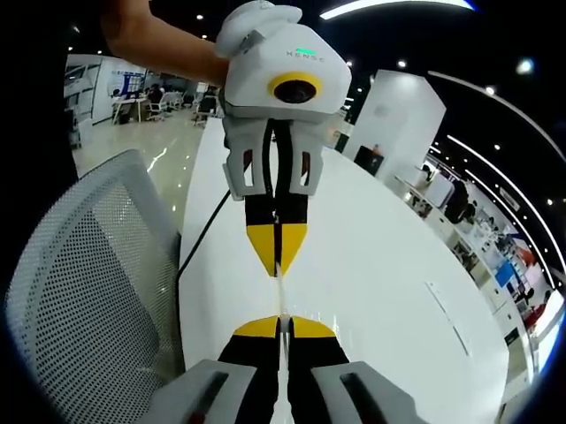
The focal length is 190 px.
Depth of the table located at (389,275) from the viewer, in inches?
15.2
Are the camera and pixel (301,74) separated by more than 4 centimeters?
yes
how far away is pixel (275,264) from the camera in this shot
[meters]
0.160
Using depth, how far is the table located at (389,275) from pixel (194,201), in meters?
0.475
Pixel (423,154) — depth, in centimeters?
225.5
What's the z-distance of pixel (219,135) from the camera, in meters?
0.840
